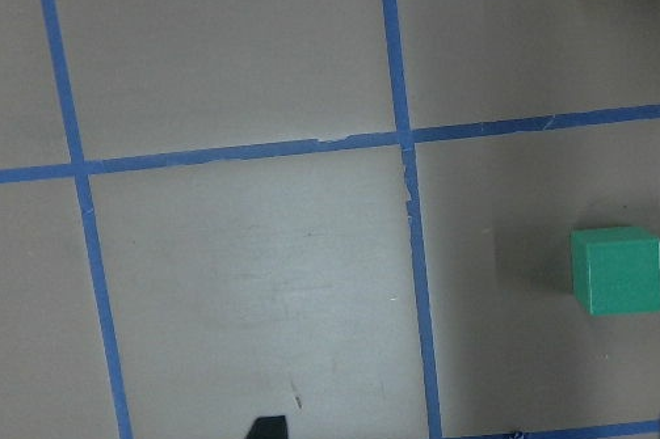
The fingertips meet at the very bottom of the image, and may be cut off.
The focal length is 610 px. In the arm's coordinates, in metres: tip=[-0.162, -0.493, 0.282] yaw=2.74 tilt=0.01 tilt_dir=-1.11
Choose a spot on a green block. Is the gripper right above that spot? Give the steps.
Green block: at (618, 261)
Where the gripper would land: (446, 245)
Offset right in the image ≈ 0.111 m
Offset up in the image ≈ -0.004 m
Image right, in the arm's axes = (cos(yaw), sin(yaw)) = (cos(2.74), sin(2.74)) = (-0.920, 0.391)
Image up, in the arm's axes = (-sin(yaw), cos(yaw)) = (-0.391, -0.920)
Move = offset right · image right + offset up · image up = 0.111 · (-0.920, 0.391) + (-0.004) · (-0.391, -0.920) = (-0.101, 0.047) m
Target = tip + move = (-0.162, -0.493) + (-0.101, 0.047) = (-0.263, -0.446) m
Distance to move = √((-0.101)² + 0.047²) = 0.111 m
Lined up (within 0.02 m)? 0.111 ≥ 0.02, so no
